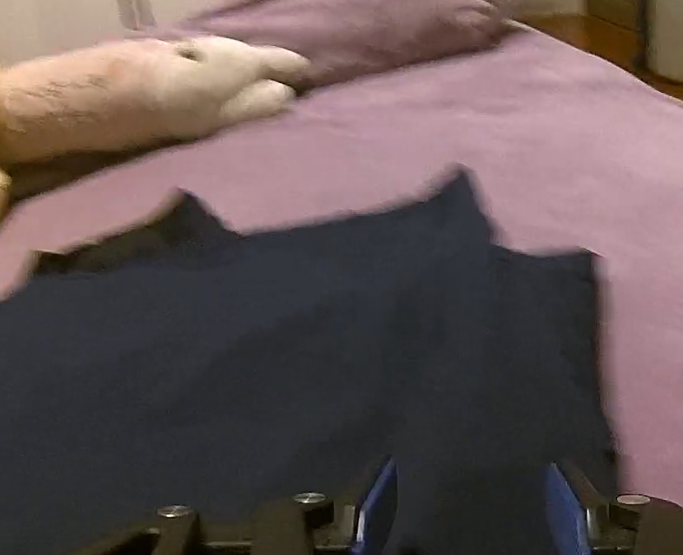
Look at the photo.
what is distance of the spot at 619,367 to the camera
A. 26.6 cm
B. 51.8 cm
A. 26.6 cm
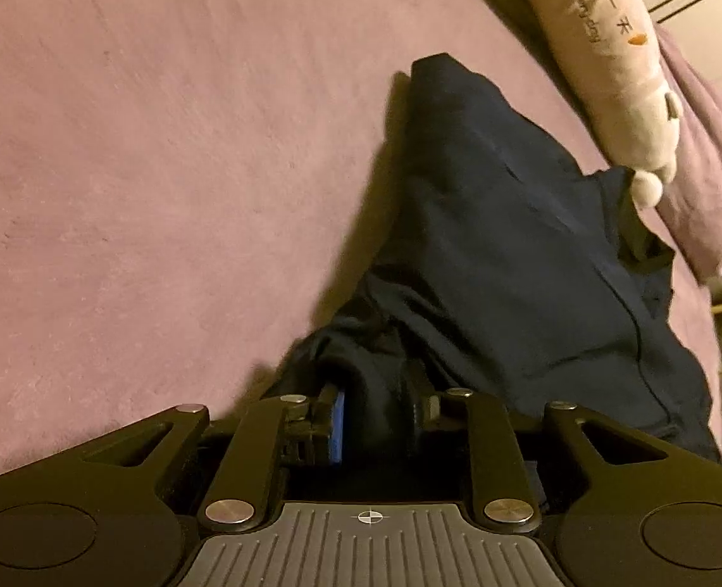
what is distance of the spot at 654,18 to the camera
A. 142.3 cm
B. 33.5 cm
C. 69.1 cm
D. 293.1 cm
A. 142.3 cm
